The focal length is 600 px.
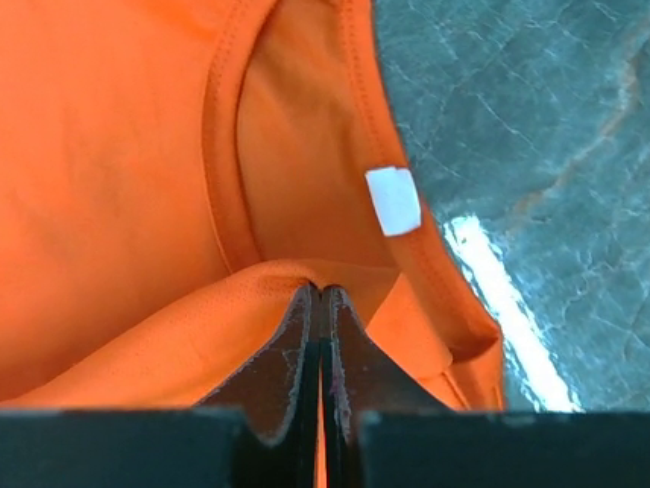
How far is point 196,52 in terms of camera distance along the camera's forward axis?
9.33 inches

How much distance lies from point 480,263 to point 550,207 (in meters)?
0.035

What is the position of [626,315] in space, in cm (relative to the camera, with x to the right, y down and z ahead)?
(11.9, 2.8, 23.4)

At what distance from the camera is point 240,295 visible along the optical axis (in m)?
0.206

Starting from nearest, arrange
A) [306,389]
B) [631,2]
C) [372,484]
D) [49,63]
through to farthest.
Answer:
[372,484]
[306,389]
[631,2]
[49,63]

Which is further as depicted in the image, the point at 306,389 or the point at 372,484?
the point at 306,389

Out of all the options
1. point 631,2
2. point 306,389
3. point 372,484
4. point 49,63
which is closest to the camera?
point 372,484

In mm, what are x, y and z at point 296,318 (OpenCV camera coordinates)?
(-6, 15, 119)

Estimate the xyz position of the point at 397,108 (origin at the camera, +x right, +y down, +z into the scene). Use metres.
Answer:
(0.029, -0.054, 0.235)

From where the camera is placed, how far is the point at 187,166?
0.244 metres

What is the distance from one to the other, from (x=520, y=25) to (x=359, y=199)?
9.3cm

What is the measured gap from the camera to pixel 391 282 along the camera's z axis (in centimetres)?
20.5

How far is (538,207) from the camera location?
0.764 feet

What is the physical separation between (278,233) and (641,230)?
0.470 feet

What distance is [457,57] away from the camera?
0.755 feet

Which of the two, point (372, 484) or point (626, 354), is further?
point (626, 354)

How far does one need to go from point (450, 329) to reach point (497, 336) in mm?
18

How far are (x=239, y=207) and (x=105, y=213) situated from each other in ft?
0.193

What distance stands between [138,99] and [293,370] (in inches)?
7.28

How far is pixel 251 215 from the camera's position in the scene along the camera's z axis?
0.245 meters

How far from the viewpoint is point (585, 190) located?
230mm

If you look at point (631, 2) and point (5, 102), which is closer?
point (631, 2)

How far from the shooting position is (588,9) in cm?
22.3
